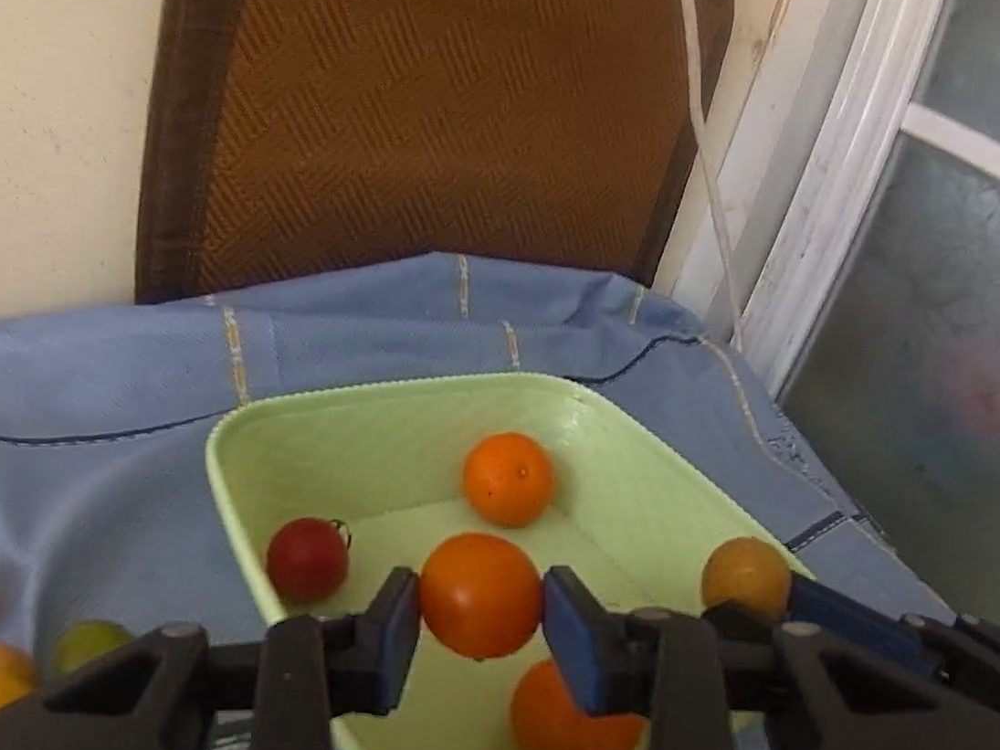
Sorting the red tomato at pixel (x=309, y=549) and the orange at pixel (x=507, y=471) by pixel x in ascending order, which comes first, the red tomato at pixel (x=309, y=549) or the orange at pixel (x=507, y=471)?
the red tomato
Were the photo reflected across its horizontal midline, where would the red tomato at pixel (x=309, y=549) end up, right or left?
left
